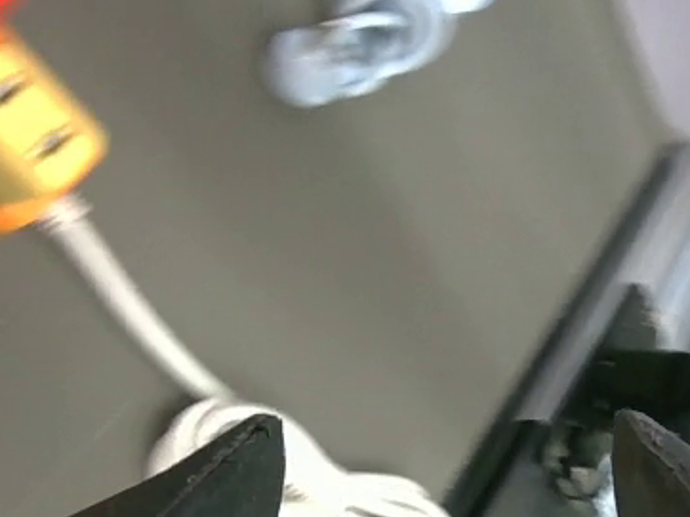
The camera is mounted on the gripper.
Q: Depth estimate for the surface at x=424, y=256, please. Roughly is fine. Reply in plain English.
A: About 18 inches.
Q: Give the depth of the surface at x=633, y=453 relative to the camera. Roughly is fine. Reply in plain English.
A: 5 inches or so.
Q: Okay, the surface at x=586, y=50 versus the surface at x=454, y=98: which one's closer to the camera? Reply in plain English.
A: Looks like the surface at x=454, y=98.
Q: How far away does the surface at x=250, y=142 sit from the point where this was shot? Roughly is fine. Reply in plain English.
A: About 15 inches.
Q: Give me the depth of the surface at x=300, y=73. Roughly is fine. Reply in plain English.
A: About 15 inches from the camera.
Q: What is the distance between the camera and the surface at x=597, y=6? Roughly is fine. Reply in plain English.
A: Estimated at 24 inches.
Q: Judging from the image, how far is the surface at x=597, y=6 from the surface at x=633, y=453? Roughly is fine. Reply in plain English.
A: 23 inches or so.
